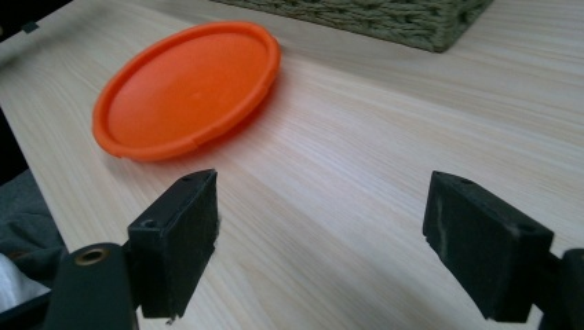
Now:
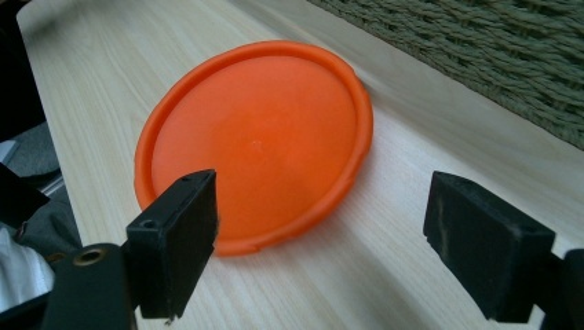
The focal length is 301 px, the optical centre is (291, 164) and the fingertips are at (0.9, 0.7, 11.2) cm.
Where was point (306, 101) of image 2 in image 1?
[235, 60]
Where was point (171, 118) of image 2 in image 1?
[123, 90]
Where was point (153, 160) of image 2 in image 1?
[109, 119]
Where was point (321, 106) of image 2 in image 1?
[245, 59]
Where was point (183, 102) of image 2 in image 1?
[133, 78]
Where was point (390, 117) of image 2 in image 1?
[297, 59]
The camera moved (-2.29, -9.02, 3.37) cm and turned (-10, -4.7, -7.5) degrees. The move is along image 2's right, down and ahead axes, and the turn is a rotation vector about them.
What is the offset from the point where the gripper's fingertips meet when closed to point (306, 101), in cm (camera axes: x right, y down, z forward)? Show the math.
In image 1: (235, 60)
Lens distortion: small
Corrected for the turn = (235, 60) rotated by (10, 4.7, 7.5) degrees = (275, -7)
Shift in y = -7 - 101 = -108 px
Pixels from centre = -7 - 164 = -171 px
Depth = (focal length * move down - pixels from centre * move ahead) / shift = (301 * (-9.02) - (-171) * 3.37) / (-108) = (-2715.02 - (-576.27)) / (-108) = -2138.75 / (-108) = 19.8 cm
Right of the camera = (x - centre x) * depth / focal length = (306 - 291) * 19.8 / 301 = 1.0 cm
Down from the camera = (y - centre y) * depth / focal length = (101 - 164) * 19.8 / 301 = -4.1 cm
Offset = (right, down, depth) - fingertips = (1.0, -4.1, 19.8) - (0.9, 0.7, 11.2) = (0.1, -4.8, 8.6) cm
Would closing now pinch that exact spot? no
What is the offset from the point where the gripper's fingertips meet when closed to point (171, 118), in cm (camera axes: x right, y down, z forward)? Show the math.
In image 1: (123, 90)
Lens distortion: small
Corrected for the turn = (123, 90) rotated by (10, 4.7, 7.5) degrees = (159, 15)
Shift in y = 15 - 118 = -103 px
Pixels from centre = 15 - 164 = -149 px
Depth = (focal length * move down - pixels from centre * move ahead) / shift = (301 * (-9.02) - (-149) * 3.37) / (-103) = (-2715.02 - (-502.13)) / (-103) = -2212.89 / (-103) = 21.5 cm
Right of the camera = (x - centre x) * depth / focal length = (171 - 291) * 21.5 / 301 = -8.6 cm
Down from the camera = (y - centre y) * depth / focal length = (118 - 164) * 21.5 / 301 = -3.3 cm
Offset = (right, down, depth) - fingertips = (-8.6, -3.3, 21.5) - (0.9, 0.7, 11.2) = (-9.5, -4.0, 10.3) cm
Would closing now pinch that exact spot? no
